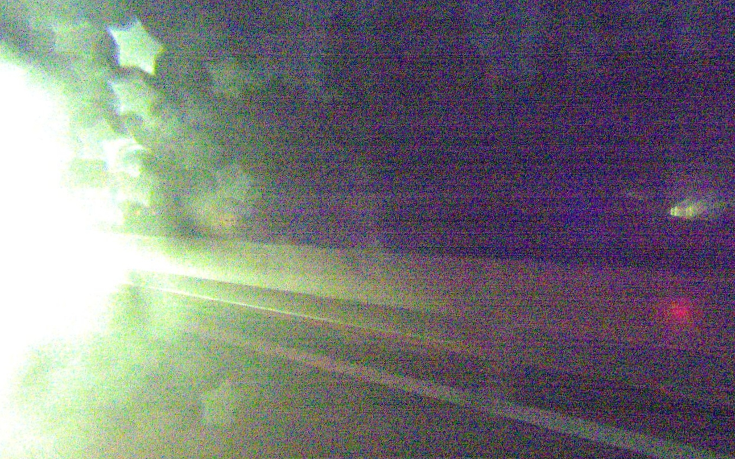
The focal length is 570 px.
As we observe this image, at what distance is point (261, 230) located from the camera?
9.35 meters

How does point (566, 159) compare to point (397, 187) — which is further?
point (566, 159)

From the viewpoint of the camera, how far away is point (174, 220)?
12.4 meters

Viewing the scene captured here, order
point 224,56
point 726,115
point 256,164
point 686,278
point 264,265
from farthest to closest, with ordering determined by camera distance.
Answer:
point 256,164 > point 726,115 > point 264,265 > point 686,278 > point 224,56

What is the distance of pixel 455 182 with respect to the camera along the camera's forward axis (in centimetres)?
797

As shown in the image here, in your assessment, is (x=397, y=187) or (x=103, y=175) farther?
(x=103, y=175)

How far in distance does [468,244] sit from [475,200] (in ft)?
4.41

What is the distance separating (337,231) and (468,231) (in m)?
2.33

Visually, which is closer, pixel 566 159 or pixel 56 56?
pixel 56 56

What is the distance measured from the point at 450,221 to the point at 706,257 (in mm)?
2944

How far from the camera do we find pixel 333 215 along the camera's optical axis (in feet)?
29.4

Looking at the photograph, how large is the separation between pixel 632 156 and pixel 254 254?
29.1 metres

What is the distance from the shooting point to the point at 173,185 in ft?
266

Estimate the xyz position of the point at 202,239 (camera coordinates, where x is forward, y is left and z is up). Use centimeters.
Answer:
(948, 270, -15)

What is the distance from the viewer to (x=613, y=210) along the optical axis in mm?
6454

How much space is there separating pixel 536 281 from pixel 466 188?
2815mm

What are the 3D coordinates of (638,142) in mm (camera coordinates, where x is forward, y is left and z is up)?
(31670, -15543, 4847)

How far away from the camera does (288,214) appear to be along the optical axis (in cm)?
995

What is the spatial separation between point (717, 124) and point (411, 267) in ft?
101

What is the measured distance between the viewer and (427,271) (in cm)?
607

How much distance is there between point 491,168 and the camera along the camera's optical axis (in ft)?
24.1

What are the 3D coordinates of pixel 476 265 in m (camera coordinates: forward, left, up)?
(5.67, -1.10, -0.35)

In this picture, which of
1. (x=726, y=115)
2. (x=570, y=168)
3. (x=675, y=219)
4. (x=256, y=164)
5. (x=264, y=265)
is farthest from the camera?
(x=256, y=164)
